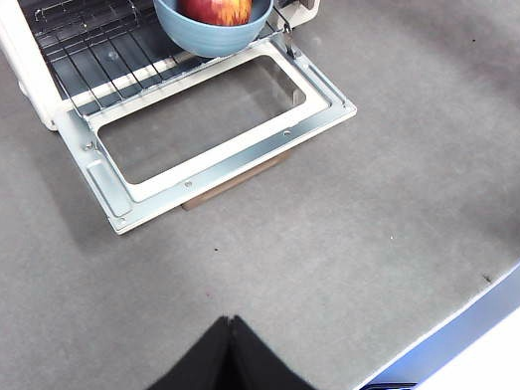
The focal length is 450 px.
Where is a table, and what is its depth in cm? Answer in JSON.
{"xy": [24, 289], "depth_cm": 44.8}
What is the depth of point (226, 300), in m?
0.443
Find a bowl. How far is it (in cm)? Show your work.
Location: (203, 38)
Edges: (163, 28), (261, 28)
Size in the image = 261 - 163 = 98 px
Physical size ≈ 10.0 cm
Depth = focal length · physical size / size in the image = 450 · 10.0 / 98 = 45.9 cm
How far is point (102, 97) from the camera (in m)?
0.504
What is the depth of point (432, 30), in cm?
60.7
